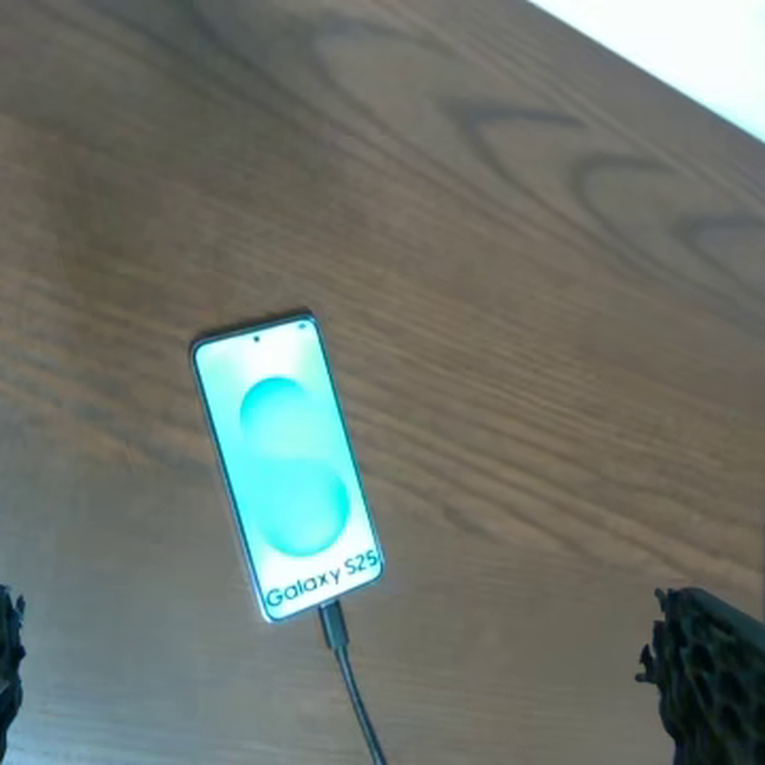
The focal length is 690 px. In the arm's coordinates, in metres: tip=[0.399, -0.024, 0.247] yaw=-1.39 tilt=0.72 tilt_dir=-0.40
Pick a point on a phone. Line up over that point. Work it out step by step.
Phone: at (260, 364)
Going straight down, the gripper lands at: (100, 515)
Offset right in the image ≈ 0.074 m
Offset up in the image ≈ 0.075 m
Image right, in the arm's axes = (cos(yaw), sin(yaw)) = (cos(-1.39), sin(-1.39)) = (0.180, -0.984)
Image up, in the arm's axes = (-sin(yaw), cos(yaw)) = (0.984, 0.180)
Move = offset right × image right + offset up × image up = 0.074 × (0.180, -0.984) + 0.075 × (0.984, 0.180) = (0.087, -0.059) m
Target = tip + move = (0.399, -0.024) + (0.087, -0.059) = (0.486, -0.083) m
Distance to move = √(0.087² + (-0.059)²) = 0.105 m
Lined up to begin with (within 0.02 m)? 0.105 ≥ 0.02, so no
